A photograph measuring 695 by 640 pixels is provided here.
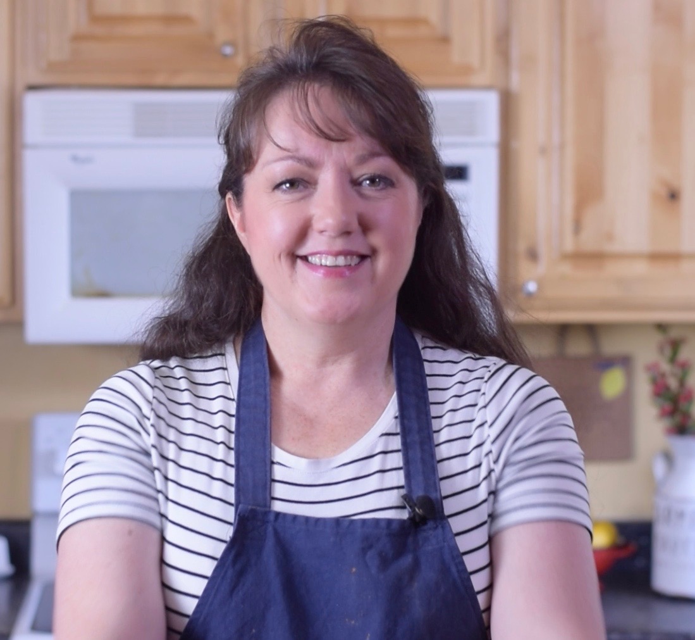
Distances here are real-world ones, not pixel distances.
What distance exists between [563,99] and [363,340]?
44.0 inches

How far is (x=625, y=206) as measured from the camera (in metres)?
2.07

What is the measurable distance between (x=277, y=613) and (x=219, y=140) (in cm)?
59

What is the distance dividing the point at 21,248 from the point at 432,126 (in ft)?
3.77

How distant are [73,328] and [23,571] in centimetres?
73

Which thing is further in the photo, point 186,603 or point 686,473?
point 686,473

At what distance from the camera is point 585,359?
2461mm

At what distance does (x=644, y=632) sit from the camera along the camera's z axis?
1922mm

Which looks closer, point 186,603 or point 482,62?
point 186,603

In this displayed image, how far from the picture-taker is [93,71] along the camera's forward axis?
2.00 metres

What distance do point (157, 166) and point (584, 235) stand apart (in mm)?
862

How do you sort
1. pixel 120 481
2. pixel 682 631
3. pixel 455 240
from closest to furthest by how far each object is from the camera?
pixel 120 481 → pixel 455 240 → pixel 682 631

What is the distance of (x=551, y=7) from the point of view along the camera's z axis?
2.05 meters

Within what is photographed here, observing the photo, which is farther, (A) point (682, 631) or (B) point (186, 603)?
(A) point (682, 631)

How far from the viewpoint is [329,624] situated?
40.4 inches

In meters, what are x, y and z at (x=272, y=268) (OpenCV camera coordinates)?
(-0.08, -0.05, 1.08)

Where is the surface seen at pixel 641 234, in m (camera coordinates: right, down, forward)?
(0.60, -0.17, 2.07)

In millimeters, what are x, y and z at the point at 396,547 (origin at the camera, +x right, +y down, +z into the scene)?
(51, 235, 1054)

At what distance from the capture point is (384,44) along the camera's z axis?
2012mm

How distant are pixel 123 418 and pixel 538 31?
53.4 inches

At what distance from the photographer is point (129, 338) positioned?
185cm

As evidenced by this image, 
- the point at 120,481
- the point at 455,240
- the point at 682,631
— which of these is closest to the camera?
the point at 120,481

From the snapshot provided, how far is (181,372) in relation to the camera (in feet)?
3.70
